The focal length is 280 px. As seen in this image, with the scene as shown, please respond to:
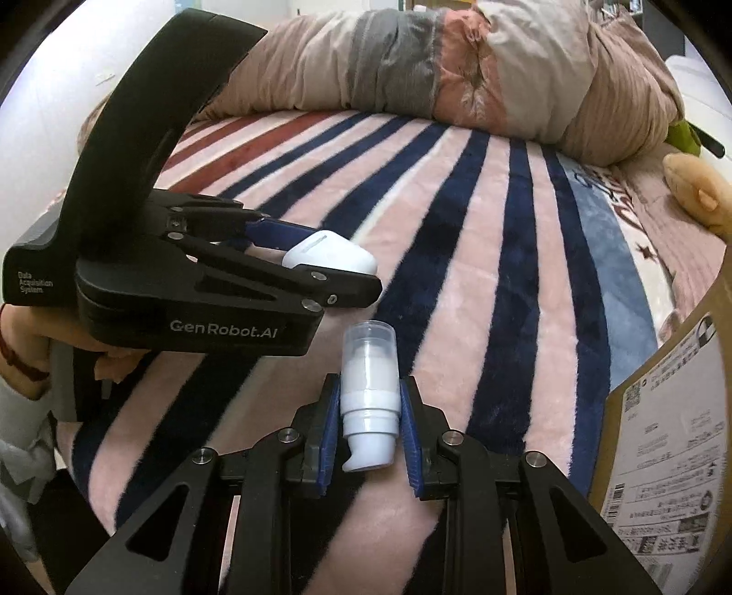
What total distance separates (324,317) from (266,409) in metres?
0.060

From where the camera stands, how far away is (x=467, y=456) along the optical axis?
68 millimetres

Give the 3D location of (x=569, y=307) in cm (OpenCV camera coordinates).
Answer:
(14.2, -0.3, 15.9)

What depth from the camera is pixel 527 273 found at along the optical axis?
179 millimetres

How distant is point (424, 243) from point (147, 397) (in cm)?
20.9

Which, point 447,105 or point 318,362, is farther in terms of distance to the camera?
point 447,105

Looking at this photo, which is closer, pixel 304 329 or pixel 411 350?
pixel 304 329

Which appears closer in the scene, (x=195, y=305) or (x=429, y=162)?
(x=195, y=305)

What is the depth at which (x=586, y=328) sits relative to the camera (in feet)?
0.484

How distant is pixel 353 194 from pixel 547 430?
0.759ft

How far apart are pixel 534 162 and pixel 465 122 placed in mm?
148

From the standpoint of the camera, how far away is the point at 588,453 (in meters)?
0.100

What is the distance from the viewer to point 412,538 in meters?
0.086

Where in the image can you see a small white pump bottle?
(368, 403)

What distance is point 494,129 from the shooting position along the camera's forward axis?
375mm

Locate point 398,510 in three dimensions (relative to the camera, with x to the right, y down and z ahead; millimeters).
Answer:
(13, 82, 95)

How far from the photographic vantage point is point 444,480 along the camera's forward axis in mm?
64

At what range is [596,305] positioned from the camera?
0.158 metres
